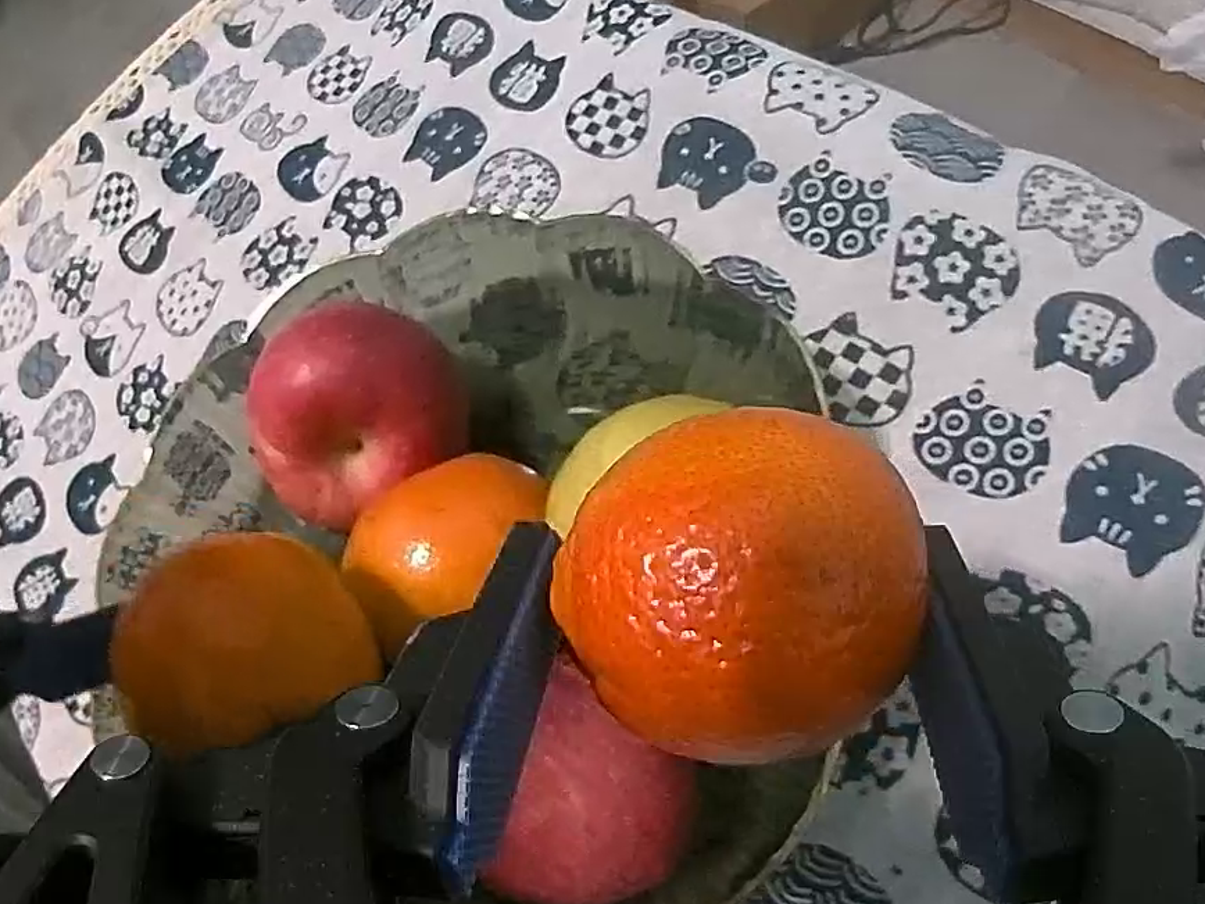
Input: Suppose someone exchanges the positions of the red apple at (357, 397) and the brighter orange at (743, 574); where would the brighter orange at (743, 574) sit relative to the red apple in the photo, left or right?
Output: Left.
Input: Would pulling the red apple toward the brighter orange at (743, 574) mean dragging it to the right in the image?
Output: Yes.
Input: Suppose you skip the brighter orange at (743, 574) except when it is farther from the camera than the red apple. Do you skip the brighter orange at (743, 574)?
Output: Yes.
